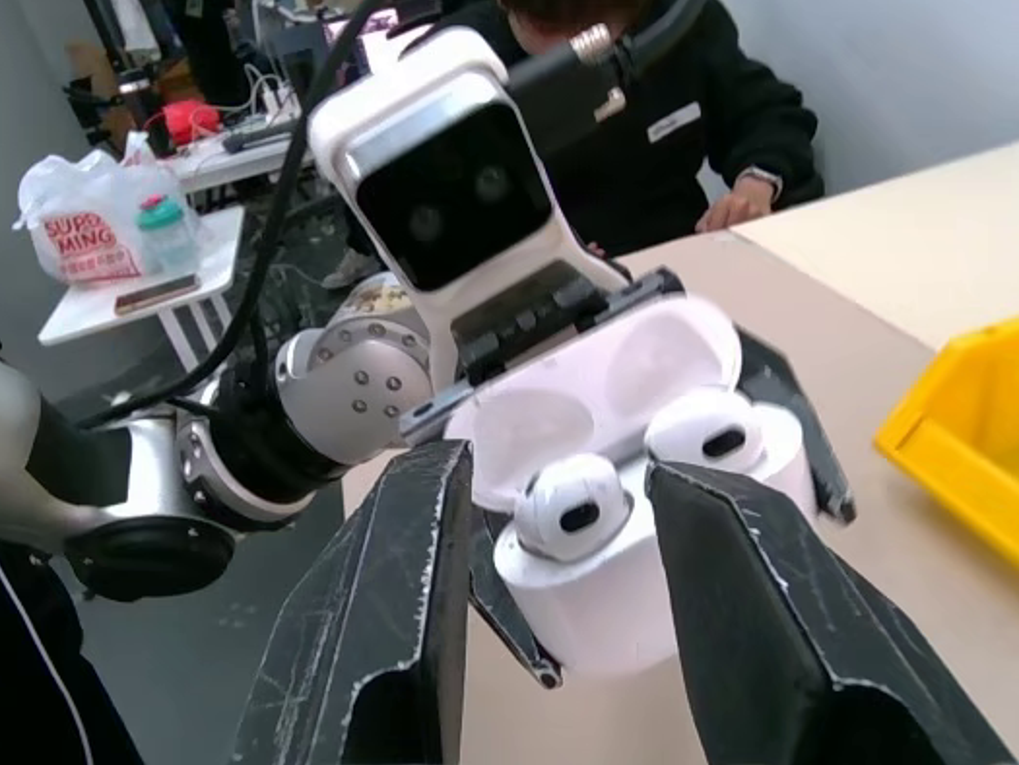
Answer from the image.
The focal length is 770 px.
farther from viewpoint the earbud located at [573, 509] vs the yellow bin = the yellow bin
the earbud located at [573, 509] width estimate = 0.019 m
